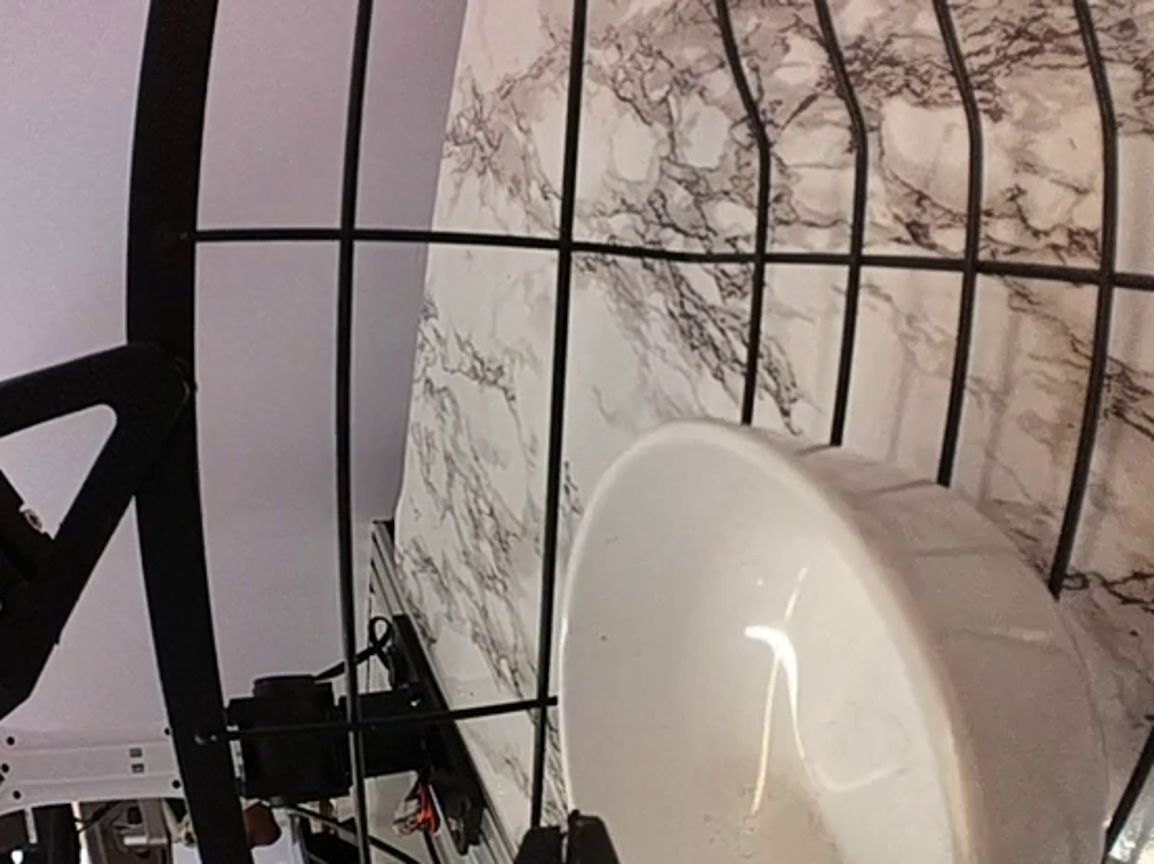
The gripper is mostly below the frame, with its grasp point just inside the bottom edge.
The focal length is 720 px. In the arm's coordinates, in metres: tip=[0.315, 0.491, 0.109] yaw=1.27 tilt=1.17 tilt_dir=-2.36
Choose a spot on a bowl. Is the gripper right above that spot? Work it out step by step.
Bowl: at (829, 710)
Going straight down, the gripper lands at: (954, 721)
Gap right in the picture ≈ -0.025 m
Gap up in the picture ≈ 0.001 m
Picture right, in the arm's axes = (cos(yaw), sin(yaw)) = (cos(1.27), sin(1.27)) = (0.296, 0.955)
Picture up, in the arm's axes = (-sin(yaw), cos(yaw)) = (-0.955, 0.296)
Move = gap right · picture right + gap up · picture up = -0.025 · (0.296, 0.955) + 0.001 · (-0.955, 0.296) = (-0.008, -0.024) m
New position = tip + move = (0.315, 0.491) + (-0.008, -0.024) = (0.307, 0.467) m
Length of the move = √((-0.008)² + (-0.024)²) = 0.025 m
Lined up (within 0.02 m)? 0.025 ≥ 0.02, so no
